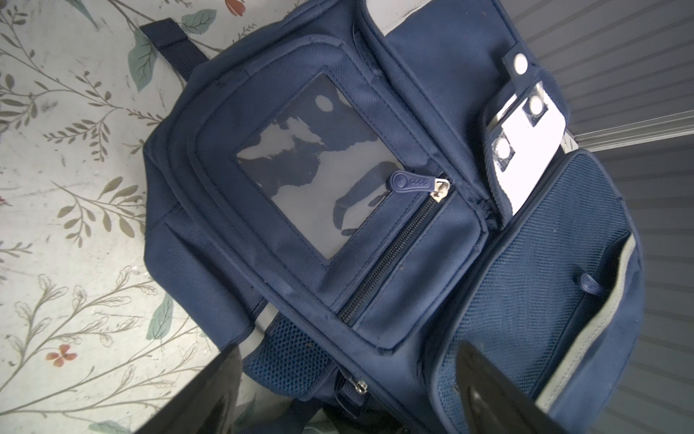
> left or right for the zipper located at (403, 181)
right
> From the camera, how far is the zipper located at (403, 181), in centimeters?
15.6
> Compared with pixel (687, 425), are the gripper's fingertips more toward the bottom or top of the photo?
top
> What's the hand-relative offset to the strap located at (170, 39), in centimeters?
12.7 left / 11.6 up / 15.4 forward
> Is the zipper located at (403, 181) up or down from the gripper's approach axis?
up
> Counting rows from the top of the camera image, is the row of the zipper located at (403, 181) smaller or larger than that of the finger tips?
smaller
